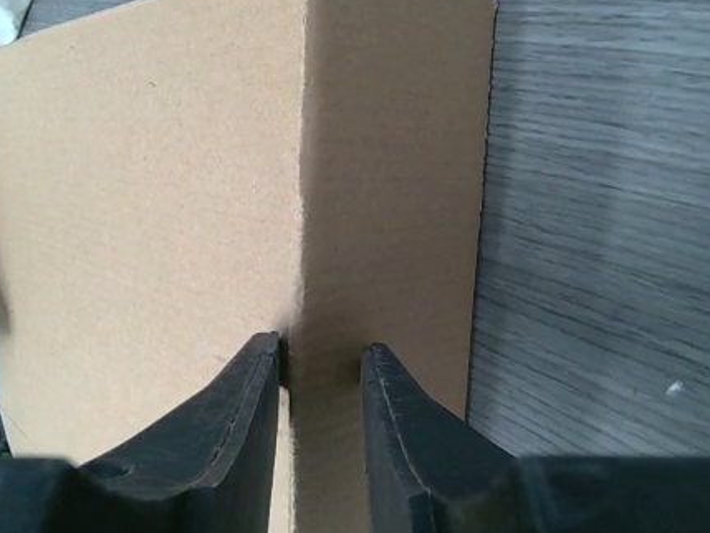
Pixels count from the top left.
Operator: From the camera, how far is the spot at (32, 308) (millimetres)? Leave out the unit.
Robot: 283
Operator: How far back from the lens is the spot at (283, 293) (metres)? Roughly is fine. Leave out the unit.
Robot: 0.14
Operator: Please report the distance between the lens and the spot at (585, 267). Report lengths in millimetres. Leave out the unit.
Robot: 157
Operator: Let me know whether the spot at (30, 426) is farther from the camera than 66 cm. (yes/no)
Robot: no
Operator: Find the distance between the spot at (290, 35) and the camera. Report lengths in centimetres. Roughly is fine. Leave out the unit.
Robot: 13
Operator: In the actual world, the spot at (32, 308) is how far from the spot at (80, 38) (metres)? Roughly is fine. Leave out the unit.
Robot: 0.13
